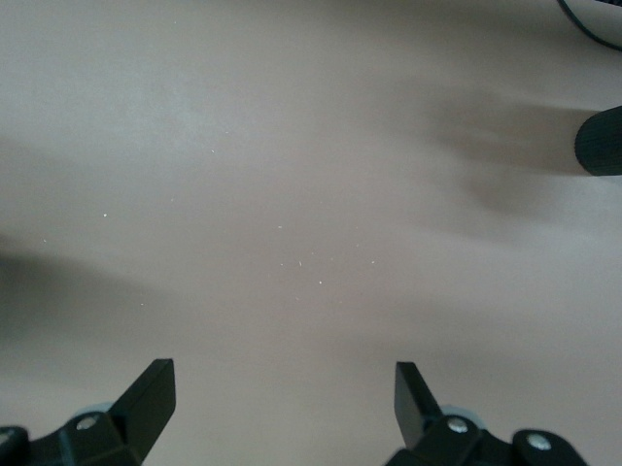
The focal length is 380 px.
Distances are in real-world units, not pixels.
Prompt: The spot at (413, 256) is how far from the spot at (228, 198)?
Response: approx 29.4 cm

Prompt: How far does the spot at (413, 256) lie from the point of view of this shot?
Response: The camera is 57.6 cm from the spot at (413, 256).

Prompt: What is the depth value of the spot at (86, 101)?
Response: 55.0 cm, roughly.

Prompt: i need the depth for the spot at (296, 150)
Response: The depth is 55.8 cm.

Prompt: Distance of the spot at (606, 83) from camera < 100 cm?
Response: Yes.

Prompt: What is the depth value of the spot at (590, 384)?
Response: Estimated at 59.9 cm.

Prompt: Camera distance of the spot at (109, 295)?
Response: The depth is 58.3 cm.

Prompt: Let me know the depth of the spot at (228, 198).
Response: Roughly 56.6 cm.

